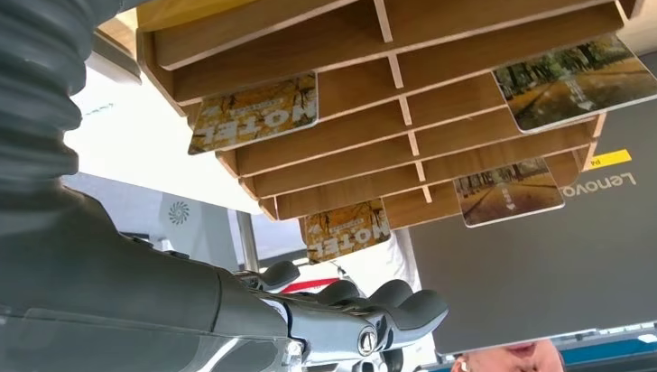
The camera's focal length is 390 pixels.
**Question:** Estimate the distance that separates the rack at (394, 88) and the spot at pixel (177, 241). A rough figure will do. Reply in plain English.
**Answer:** A string stretched from the rack at (394, 88) to the spot at pixel (177, 241) would measure 151 cm.

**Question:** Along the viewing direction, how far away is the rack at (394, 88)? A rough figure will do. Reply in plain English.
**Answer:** The depth of the rack at (394, 88) is 19 cm.

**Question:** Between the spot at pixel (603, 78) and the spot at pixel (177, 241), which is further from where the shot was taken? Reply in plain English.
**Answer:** Of the pair the spot at pixel (177, 241) and the spot at pixel (603, 78), the one farther out is the spot at pixel (177, 241).

